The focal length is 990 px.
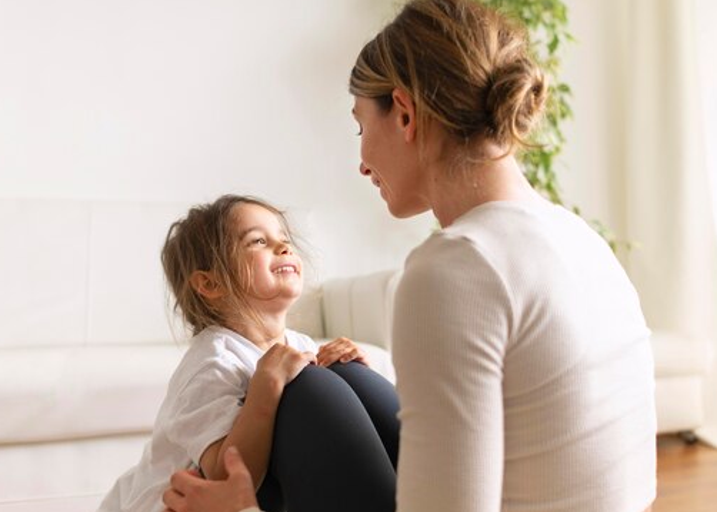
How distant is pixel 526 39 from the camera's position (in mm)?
1088

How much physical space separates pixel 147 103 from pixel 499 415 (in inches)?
108

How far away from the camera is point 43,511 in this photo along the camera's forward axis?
211 cm

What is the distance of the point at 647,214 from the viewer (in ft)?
12.8

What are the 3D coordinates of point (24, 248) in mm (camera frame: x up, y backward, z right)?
(21, -2900, -977)

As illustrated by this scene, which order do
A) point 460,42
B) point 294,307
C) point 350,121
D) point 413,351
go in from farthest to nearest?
1. point 350,121
2. point 294,307
3. point 460,42
4. point 413,351

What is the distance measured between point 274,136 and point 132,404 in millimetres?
1577

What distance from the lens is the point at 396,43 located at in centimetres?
104

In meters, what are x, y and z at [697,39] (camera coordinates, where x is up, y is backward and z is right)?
(0.78, -3.59, 1.23)

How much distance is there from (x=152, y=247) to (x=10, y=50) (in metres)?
0.80

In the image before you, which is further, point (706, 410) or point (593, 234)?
point (706, 410)

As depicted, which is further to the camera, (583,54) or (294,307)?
(583,54)

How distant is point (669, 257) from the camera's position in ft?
12.4

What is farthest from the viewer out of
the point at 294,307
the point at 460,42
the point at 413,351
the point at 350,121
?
the point at 350,121

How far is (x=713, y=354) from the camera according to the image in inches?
138

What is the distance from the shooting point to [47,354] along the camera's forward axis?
2.31 meters

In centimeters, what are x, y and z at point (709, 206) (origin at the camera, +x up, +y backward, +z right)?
(18, -364, 129)

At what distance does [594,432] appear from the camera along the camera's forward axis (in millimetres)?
902

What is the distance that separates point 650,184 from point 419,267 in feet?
10.7

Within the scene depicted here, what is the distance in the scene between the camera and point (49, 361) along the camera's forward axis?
2207 mm

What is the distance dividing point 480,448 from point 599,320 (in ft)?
0.63

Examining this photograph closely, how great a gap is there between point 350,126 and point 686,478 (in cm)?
169

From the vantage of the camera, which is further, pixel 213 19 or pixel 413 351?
pixel 213 19
